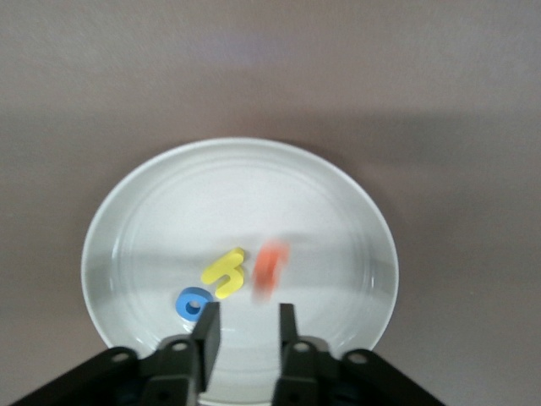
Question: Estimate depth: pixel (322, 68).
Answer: 18.7 centimeters.

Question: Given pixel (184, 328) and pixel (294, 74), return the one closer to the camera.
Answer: Pixel (294, 74).

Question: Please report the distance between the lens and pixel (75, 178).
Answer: 20.6 centimeters.

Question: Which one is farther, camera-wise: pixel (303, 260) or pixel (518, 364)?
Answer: Pixel (518, 364).

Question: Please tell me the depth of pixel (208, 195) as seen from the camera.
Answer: 20.3 centimeters.

